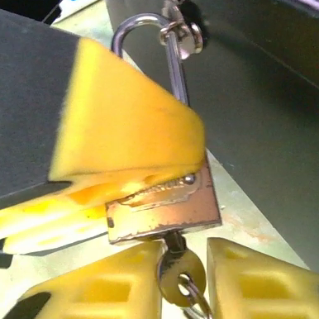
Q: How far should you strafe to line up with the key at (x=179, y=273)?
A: It's 2 mm left.
